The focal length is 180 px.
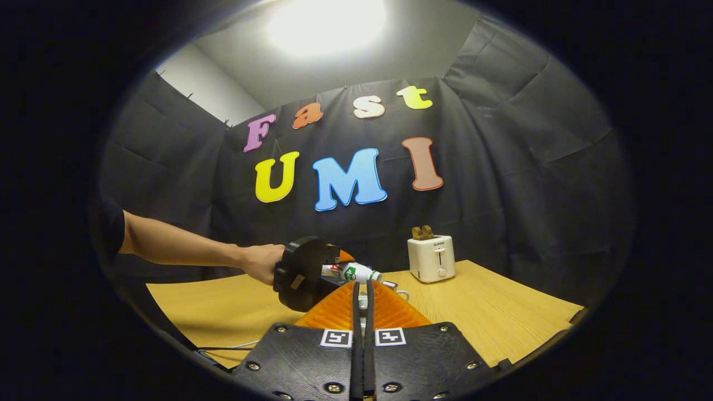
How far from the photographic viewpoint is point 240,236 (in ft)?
2.83

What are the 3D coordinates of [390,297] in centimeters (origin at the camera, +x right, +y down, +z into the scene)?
(2.4, 7.5, 11.0)

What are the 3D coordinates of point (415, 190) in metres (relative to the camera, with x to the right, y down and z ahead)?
(0.273, -0.079, 0.796)

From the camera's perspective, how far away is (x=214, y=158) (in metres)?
0.95

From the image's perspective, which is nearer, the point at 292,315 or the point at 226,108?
the point at 292,315

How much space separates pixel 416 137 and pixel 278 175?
0.79m

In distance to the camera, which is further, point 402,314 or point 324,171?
point 324,171

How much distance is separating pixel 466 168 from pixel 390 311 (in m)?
0.88

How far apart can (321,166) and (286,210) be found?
0.32 meters

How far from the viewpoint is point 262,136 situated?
3.468 feet

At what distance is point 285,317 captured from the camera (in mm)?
338

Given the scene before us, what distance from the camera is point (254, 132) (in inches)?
42.25

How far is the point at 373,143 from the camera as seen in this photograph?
0.89 metres

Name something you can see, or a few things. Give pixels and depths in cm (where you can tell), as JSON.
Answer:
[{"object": "bottle", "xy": [356, 273]}, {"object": "cable", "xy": [222, 348]}, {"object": "toaster", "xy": [429, 257], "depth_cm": 49.7}, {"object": "teapot lid", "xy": [362, 302]}]

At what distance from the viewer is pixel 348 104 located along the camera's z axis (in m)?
1.03

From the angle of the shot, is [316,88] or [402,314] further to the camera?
[316,88]

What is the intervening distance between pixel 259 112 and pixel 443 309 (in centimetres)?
273.3

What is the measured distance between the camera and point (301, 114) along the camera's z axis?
42.71 inches
